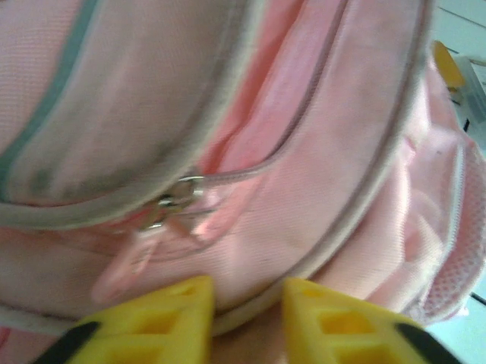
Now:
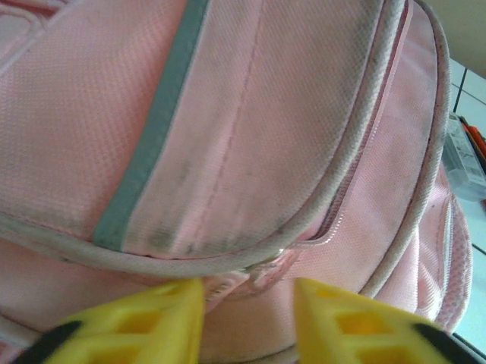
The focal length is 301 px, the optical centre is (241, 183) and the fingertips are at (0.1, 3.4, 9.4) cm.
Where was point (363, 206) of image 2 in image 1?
[327, 146]
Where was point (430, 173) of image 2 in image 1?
[405, 102]
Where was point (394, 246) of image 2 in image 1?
[362, 189]
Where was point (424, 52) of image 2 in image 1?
out of view
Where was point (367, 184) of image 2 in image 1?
[331, 122]
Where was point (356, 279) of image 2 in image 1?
[316, 228]
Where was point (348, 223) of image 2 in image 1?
[311, 166]
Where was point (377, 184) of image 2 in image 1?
[343, 121]
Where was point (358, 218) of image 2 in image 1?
[321, 159]
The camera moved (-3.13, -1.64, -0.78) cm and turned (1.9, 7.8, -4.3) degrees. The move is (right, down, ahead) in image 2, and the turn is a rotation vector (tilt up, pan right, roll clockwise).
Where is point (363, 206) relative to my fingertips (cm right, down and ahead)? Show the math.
Same point in image 1: (327, 146)
Lens distortion: small
Corrected for the turn = (327, 146) rotated by (-1.9, -7.8, 4.3) degrees = (286, 162)
Parallax in x = 286 − 363 = -77 px
Pixels from centre = 286 − 241 = 45 px
Depth = (focal length × move right − pixels from centre × move ahead) / parallax = (301 × (-3.13) − 45 × (-0.78)) / (-77) = (-942.13 − (-35.1)) / (-77) = -907.03 / (-77) = 11.8 cm
Right of the camera = (x − centre x) × depth / focal length = (363 − 241) × 11.8 / 301 = 4.8 cm
Down from the camera = (y − centre y) × depth / focal length = (206 − 183) × 11.8 / 301 = 0.9 cm
From the fingertips = (right, down, depth) − fingertips = (4.8, 0.9, 11.8) − (0.1, 3.4, 9.4) = (4.7, -2.5, 2.4) cm
Would closing now pinch that exact spot? no
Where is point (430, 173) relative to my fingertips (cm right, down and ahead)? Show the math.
Same point in image 1: (405, 102)
Lens distortion: small
Corrected for the turn = (405, 102) rotated by (-1.9, -7.8, 4.3) degrees = (359, 127)
Parallax in x = 359 − 430 = -71 px
Pixels from centre = 359 − 241 = 118 px
Depth = (focal length × move right − pixels from centre × move ahead) / parallax = (301 × (-3.13) − 118 × (-0.78)) / (-71) = (-942.13 − (-92.04)) / (-71) = -850.09 / (-71) = 12.0 cm
Right of the camera = (x − centre x) × depth / focal length = (430 − 241) × 12.0 / 301 = 7.5 cm
Down from the camera = (y − centre y) × depth / focal length = (173 − 183) × 12.0 / 301 = -0.4 cm
From the fingertips = (right, down, depth) − fingertips = (7.5, -0.4, 12.0) − (0.1, 3.4, 9.4) = (7.4, -3.8, 2.6) cm
Would closing now pinch that exact spot? no
